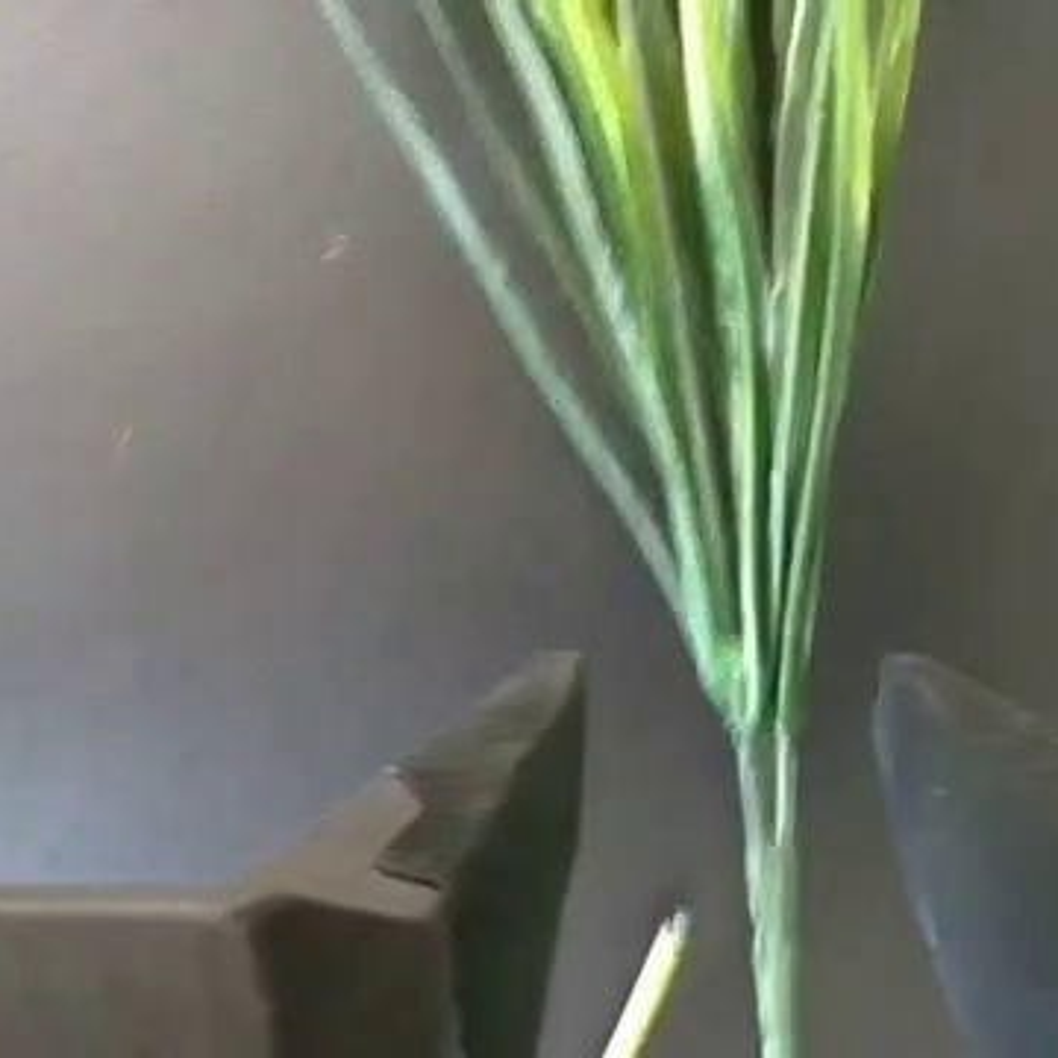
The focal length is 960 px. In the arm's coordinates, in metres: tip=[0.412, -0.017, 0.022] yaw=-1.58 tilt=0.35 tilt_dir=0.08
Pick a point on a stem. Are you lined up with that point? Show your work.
Stem: at (756, 559)
Spot straight below the gripper: (736, 679)
Error right in the image ≈ 0.003 m
Error up in the image ≈ 0.016 m
Image right, in the arm's axes = (cos(yaw), sin(yaw)) = (cos(-1.58), sin(-1.58)) = (-0.009, -1.000)
Image up, in the arm's axes = (-sin(yaw), cos(yaw)) = (1.000, -0.009)
Move = error right × image right + error up × image up = 0.003 × (-0.009, -1.000) + 0.016 × (1.000, -0.009) = (0.016, -0.003) m
New position = tip + move = (0.412, -0.017) + (0.016, -0.003) = (0.428, -0.020) m
Length of the move = √(0.016² + (-0.003)²) = 0.016 m
Lined up (within 0.02 m)? 0.016 < 0.02, so yes
